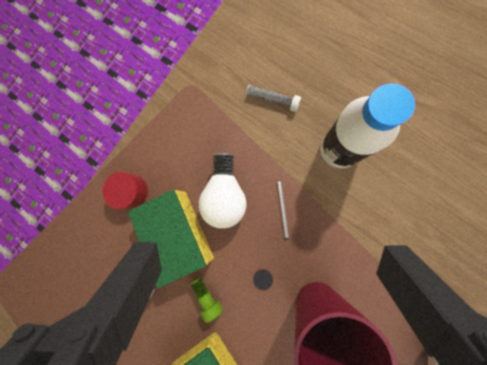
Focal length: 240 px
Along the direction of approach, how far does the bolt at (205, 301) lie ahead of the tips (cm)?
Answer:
10.9
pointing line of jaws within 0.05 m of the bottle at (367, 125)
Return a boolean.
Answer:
False
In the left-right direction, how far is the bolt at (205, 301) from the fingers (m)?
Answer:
left by 0.057
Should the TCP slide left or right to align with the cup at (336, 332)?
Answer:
right
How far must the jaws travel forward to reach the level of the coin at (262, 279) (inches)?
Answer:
5.1
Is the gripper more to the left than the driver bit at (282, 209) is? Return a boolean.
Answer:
True
